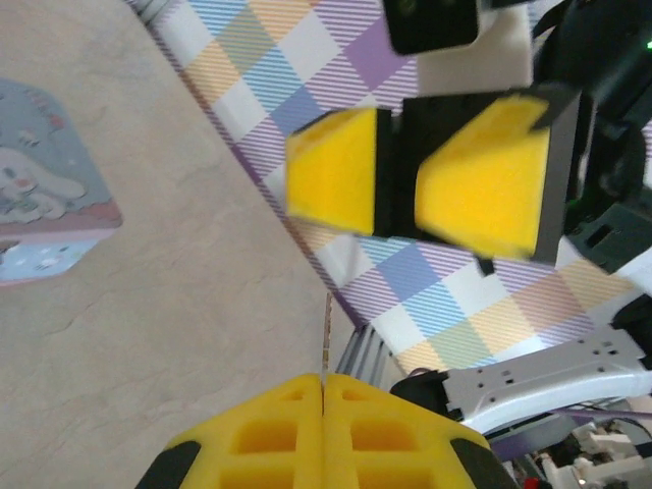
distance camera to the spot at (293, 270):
66 centimetres
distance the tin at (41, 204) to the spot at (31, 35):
33 centimetres
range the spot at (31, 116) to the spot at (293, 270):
43 centimetres
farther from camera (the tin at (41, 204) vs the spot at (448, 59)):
The tin at (41, 204)
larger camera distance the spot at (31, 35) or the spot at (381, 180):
The spot at (31, 35)
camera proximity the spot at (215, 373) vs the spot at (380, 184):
The spot at (380, 184)
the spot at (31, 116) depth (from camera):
28 centimetres
